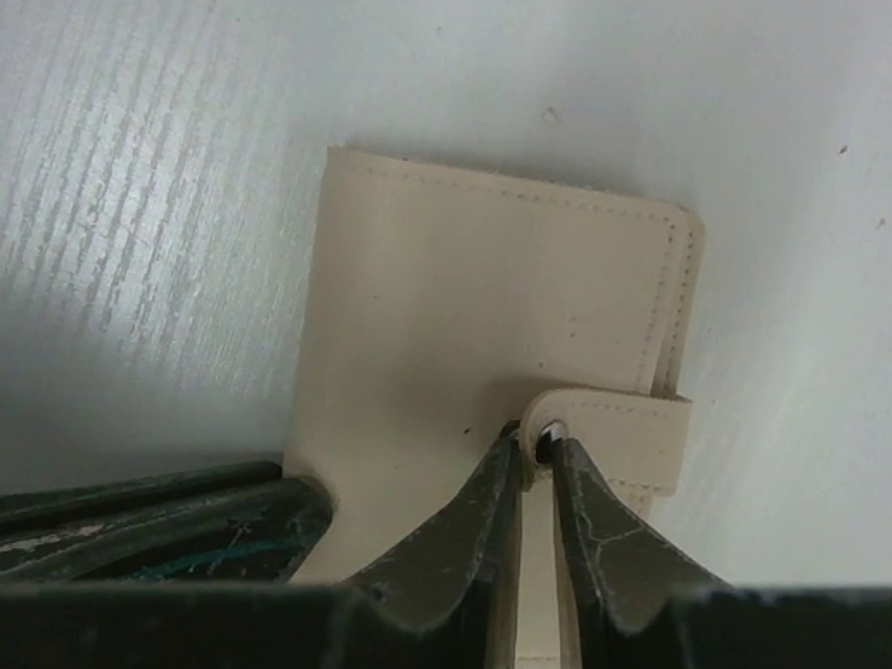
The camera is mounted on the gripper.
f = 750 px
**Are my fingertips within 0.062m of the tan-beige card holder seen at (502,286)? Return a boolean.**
true

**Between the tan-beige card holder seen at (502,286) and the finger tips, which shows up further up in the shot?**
the tan-beige card holder seen at (502,286)

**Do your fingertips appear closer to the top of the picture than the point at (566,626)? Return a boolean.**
true

